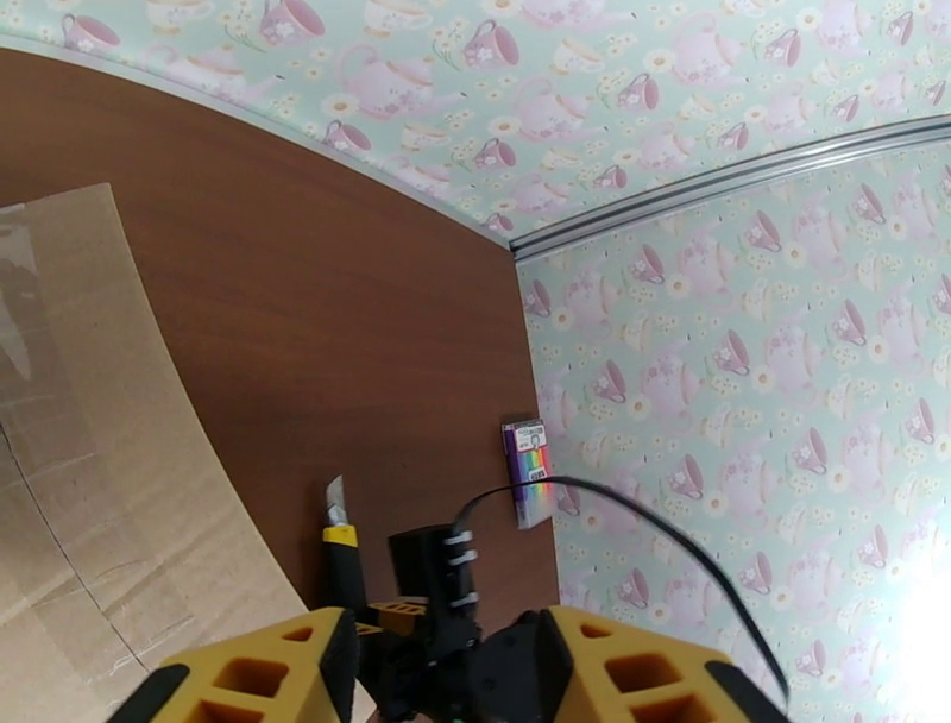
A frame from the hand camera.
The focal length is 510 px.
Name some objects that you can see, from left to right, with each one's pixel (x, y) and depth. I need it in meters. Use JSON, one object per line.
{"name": "brown cardboard sheet", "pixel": [126, 544], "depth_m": 0.122}
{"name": "yellow black utility knife", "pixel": [345, 578], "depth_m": 0.368}
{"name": "colorful marker pack", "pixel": [524, 444], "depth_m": 0.645}

